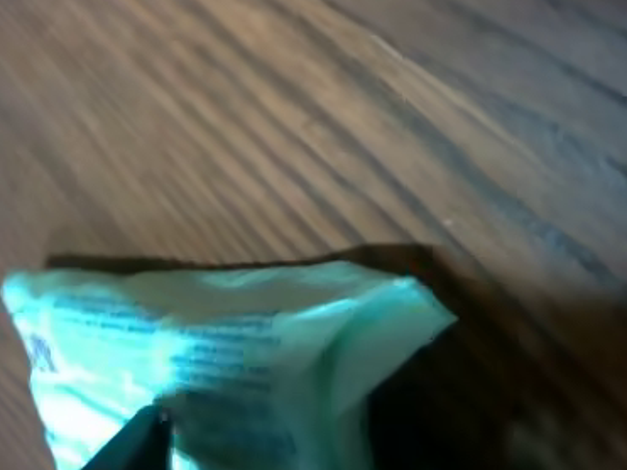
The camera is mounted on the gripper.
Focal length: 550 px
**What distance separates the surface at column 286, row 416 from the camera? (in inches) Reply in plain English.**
The surface at column 286, row 416 is at a depth of 3.3 in.

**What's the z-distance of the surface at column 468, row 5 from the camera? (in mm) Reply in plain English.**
The depth of the surface at column 468, row 5 is 72 mm.

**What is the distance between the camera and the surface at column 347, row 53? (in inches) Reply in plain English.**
From where the picture was taken, the surface at column 347, row 53 is about 3.3 in away.

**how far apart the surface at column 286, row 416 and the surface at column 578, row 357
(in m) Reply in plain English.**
The direct distance between the surface at column 286, row 416 and the surface at column 578, row 357 works out to 0.043 m.

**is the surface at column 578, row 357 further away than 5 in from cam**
no

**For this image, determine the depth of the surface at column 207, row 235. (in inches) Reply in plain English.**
The surface at column 207, row 235 has a depth from the camera of 4.5 in.

